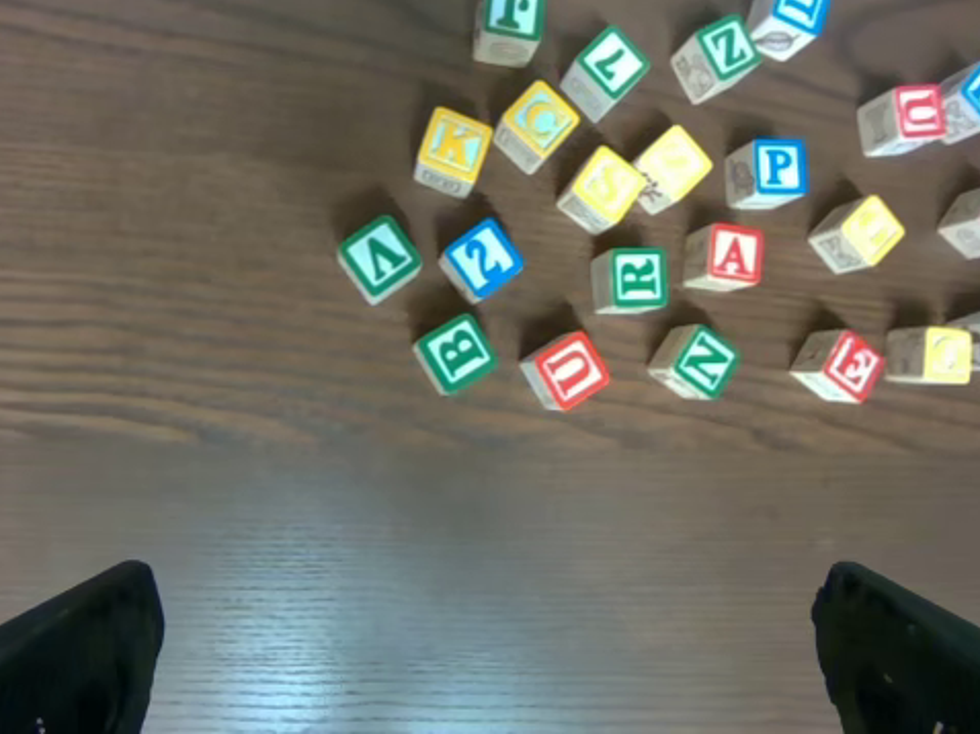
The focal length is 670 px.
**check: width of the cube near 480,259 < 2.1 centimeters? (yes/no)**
No.

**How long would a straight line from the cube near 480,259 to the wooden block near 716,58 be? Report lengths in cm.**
Close to 16.9 centimeters.

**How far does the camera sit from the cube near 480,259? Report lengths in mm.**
Its depth is about 324 millimeters.

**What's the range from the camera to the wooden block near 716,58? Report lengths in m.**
0.350 meters from the camera.

